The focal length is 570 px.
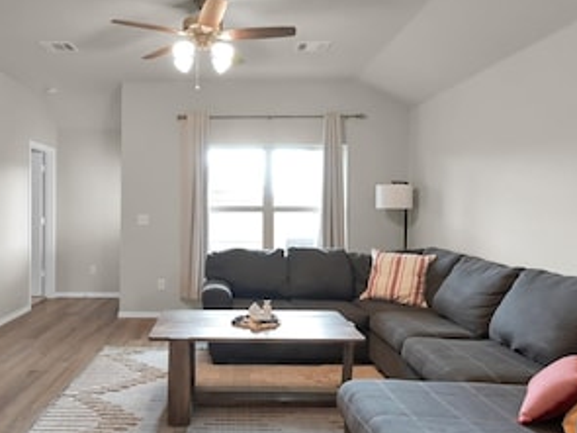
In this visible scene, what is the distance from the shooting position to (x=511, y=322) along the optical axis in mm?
3470

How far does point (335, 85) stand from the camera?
21.0ft

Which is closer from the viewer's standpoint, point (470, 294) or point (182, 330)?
point (182, 330)

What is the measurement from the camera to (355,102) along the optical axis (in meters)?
6.44

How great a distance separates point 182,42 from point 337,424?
2.54m

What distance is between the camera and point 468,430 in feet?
7.02

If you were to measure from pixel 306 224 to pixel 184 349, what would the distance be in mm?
3428

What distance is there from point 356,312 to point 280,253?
1028 mm

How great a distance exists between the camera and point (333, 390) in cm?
386

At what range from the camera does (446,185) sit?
18.4 feet

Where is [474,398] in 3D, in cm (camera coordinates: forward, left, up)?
(250, -76, -75)

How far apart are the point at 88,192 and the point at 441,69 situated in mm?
4702

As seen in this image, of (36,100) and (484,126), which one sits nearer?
(484,126)

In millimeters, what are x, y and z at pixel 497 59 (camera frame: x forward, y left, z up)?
(4578, -1568, 1198)

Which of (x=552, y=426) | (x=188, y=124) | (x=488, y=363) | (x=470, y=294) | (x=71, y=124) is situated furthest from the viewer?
(x=71, y=124)

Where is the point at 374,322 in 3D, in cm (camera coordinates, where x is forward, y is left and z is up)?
(443, -62, -79)

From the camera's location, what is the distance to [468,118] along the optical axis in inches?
204

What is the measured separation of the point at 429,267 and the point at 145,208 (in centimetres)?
304

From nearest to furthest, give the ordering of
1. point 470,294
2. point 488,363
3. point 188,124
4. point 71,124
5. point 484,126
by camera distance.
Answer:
point 488,363, point 470,294, point 484,126, point 188,124, point 71,124

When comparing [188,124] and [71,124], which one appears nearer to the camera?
[188,124]

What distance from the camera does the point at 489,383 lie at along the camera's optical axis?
9.44 feet

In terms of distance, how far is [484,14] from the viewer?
154 inches

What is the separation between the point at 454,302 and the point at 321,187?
2.53m
